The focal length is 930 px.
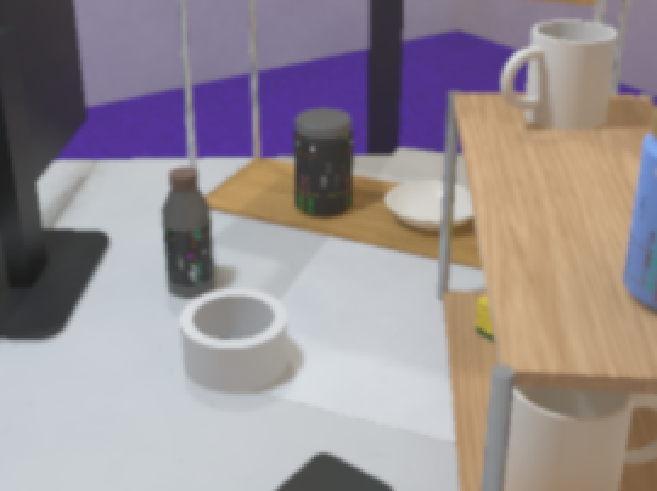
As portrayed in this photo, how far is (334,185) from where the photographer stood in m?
1.100

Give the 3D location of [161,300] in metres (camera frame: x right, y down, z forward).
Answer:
(-0.176, 0.057, 0.971)

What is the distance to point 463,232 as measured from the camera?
1095 mm

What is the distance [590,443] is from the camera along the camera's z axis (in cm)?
66.7

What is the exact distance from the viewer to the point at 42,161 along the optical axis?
3.476ft

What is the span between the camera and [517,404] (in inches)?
26.87

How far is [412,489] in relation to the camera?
0.737 meters

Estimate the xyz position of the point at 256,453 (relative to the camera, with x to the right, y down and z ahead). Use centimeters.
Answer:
(-6.0, 16.9, 76.9)

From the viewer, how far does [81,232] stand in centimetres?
108.2

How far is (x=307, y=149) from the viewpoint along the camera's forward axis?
1.080 metres

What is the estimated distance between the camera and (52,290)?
0.967 meters
